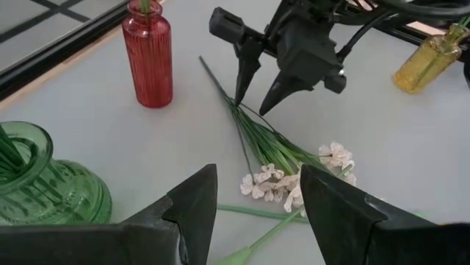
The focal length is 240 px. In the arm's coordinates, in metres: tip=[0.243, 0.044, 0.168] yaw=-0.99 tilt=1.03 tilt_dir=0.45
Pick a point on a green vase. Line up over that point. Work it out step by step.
Green vase: pixel (56, 194)
Going straight down, the gripper lands at: (210, 257)
Error right in the image ≈ -0.121 m
Error up in the image ≈ 0.016 m
Image right, in the arm's axes = (cos(yaw), sin(yaw)) = (cos(-0.99), sin(-0.99)) = (0.549, -0.836)
Image up, in the arm's axes = (-sin(yaw), cos(yaw)) = (0.836, 0.549)
Move = error right × image right + error up × image up = -0.121 × (0.549, -0.836) + 0.016 × (0.836, 0.549) = (-0.053, 0.110) m
Goal = tip + move = (0.243, 0.044) + (-0.053, 0.110) = (0.190, 0.154) m
Length of the move = √((-0.053)² + 0.110²) = 0.122 m
Lined up before moving (within 0.02 m)? 0.122 ≥ 0.02, so no
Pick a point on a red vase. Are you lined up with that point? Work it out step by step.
Red vase: pixel (145, 26)
Going straight down, the gripper lands at: (210, 257)
Error right in the image ≈ -0.098 m
Error up in the image ≈ 0.190 m
Image right, in the arm's axes = (cos(yaw), sin(yaw)) = (cos(-0.99), sin(-0.99)) = (0.549, -0.836)
Image up, in the arm's axes = (-sin(yaw), cos(yaw)) = (0.836, 0.549)
Move = error right × image right + error up × image up = -0.098 × (0.549, -0.836) + 0.190 × (0.836, 0.549) = (0.105, 0.186) m
Goal = tip + move = (0.243, 0.044) + (0.105, 0.186) = (0.348, 0.230) m
Length of the move = √(0.105² + 0.186²) = 0.214 m
Lined up (within 0.02 m)? 0.214 ≥ 0.02, so no
